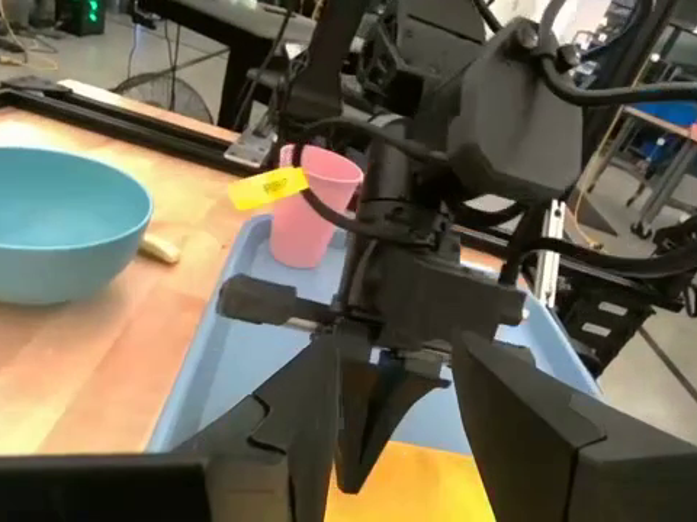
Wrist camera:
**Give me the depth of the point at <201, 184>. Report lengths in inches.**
Depth: 23.3 inches.

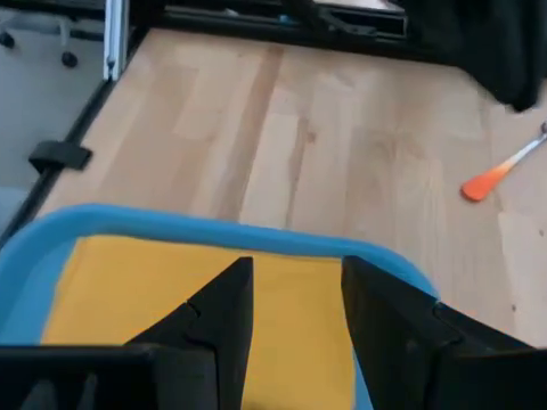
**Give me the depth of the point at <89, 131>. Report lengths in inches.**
Depth: 15.2 inches.

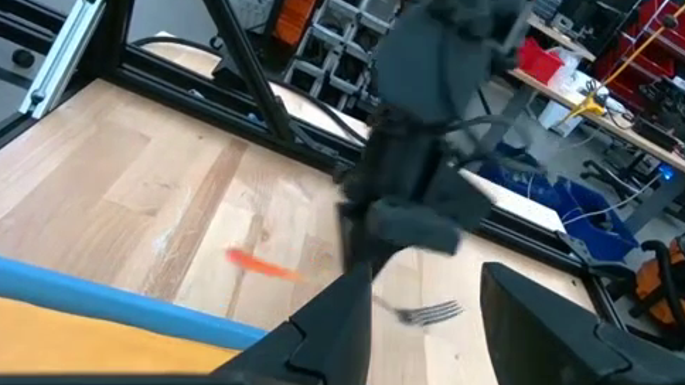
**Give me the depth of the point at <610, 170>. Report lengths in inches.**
Depth: 144.6 inches.

